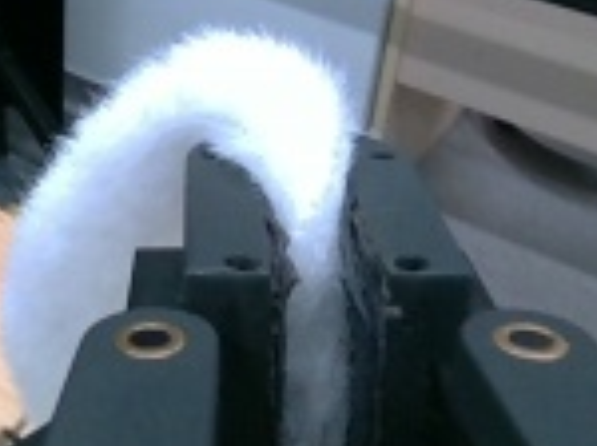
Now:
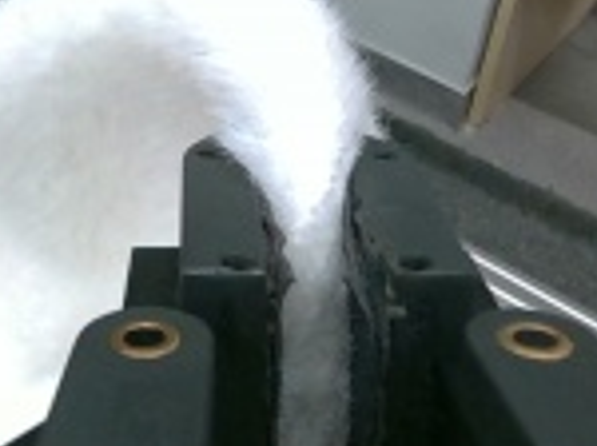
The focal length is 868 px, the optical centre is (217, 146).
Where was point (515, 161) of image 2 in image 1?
hidden
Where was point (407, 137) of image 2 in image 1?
hidden
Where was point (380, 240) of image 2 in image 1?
on the gripper
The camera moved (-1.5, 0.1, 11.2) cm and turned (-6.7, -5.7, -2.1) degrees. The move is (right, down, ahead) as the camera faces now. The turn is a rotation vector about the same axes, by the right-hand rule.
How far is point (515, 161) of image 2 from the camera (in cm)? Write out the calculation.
Match in image 1: hidden, so can't triangulate
Depth by eye ≈ 150.1 cm
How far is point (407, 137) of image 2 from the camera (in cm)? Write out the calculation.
Match in image 1: hidden, so can't triangulate
Depth by eye ≈ 155.0 cm
